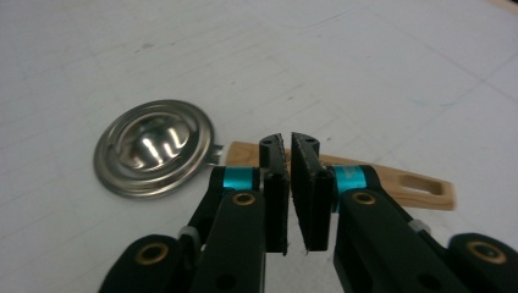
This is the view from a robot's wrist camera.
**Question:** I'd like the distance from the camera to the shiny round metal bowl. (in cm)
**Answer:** approx. 16.1 centimeters

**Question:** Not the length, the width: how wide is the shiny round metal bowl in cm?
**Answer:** approx. 7.2 centimeters

